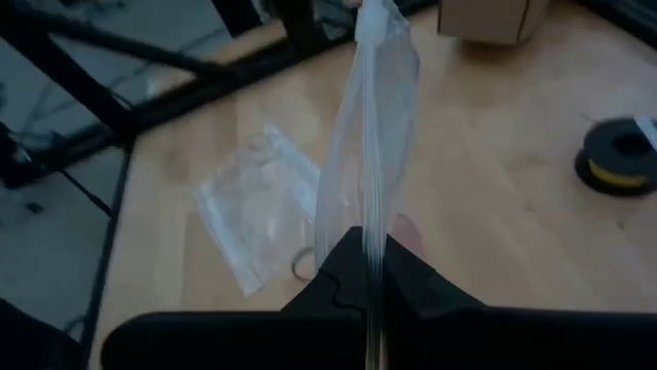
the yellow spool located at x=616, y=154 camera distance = 285 millimeters
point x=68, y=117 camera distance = 2368 millimeters
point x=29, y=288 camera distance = 1471 millimeters
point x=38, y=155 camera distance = 645 millimeters
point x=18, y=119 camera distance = 2619 millimeters
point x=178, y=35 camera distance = 2616 millimeters
